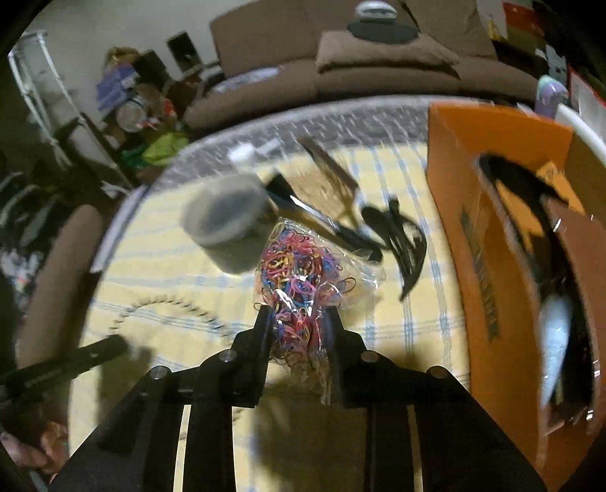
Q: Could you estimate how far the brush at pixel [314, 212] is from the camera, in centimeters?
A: 19.6 centimeters
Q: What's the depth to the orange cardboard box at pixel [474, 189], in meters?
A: 0.105 meters
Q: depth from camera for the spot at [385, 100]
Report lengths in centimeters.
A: 37.8 centimeters
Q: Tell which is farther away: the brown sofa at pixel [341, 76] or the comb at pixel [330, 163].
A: the brown sofa
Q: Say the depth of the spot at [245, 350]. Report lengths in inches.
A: 3.2 inches
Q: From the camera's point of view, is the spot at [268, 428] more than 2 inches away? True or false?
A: true
